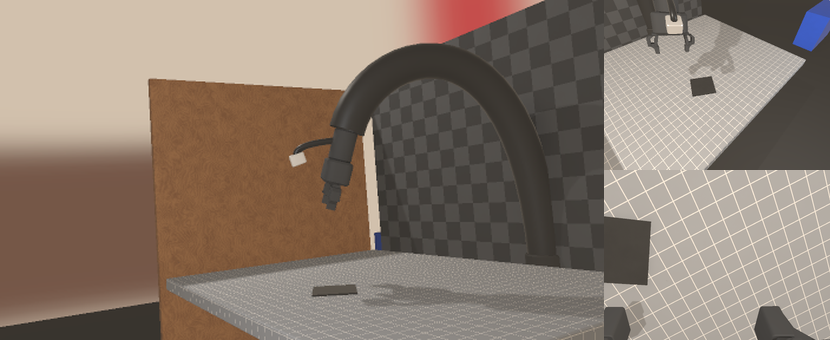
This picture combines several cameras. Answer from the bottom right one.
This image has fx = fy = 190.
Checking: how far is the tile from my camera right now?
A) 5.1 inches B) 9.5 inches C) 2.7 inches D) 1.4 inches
B
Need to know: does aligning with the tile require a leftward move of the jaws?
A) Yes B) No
A
